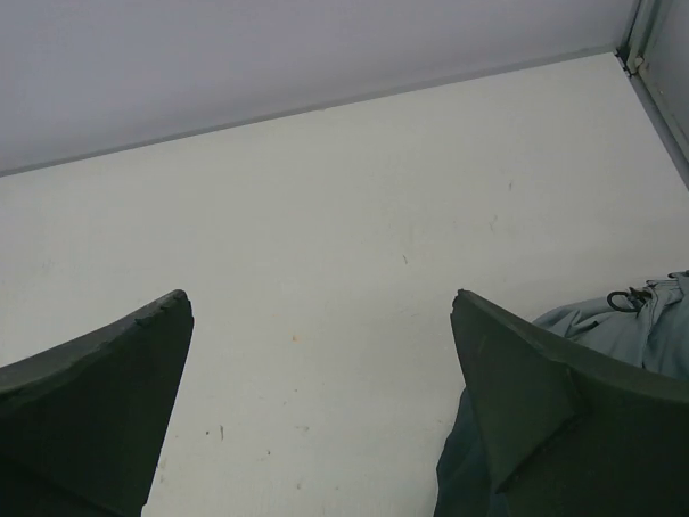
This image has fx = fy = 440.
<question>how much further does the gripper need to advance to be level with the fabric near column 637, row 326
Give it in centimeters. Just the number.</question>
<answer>6.5</answer>
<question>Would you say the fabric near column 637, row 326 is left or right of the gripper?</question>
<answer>right</answer>
